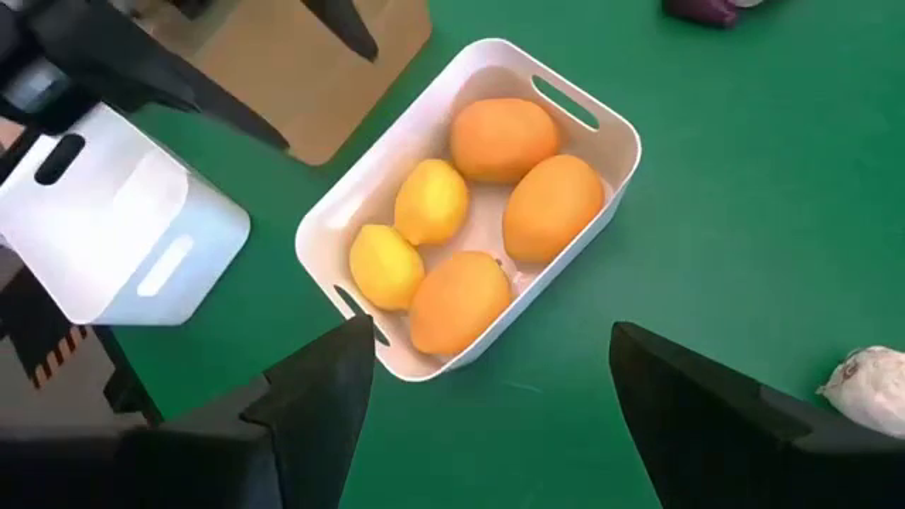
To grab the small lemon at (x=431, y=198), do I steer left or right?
left
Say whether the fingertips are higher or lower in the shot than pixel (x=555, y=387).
higher
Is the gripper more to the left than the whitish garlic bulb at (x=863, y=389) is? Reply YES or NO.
YES
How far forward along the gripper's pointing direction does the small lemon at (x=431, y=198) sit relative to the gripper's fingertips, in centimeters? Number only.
21.1
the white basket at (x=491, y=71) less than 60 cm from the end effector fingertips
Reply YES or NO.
YES
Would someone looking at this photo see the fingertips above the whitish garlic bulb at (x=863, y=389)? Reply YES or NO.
YES
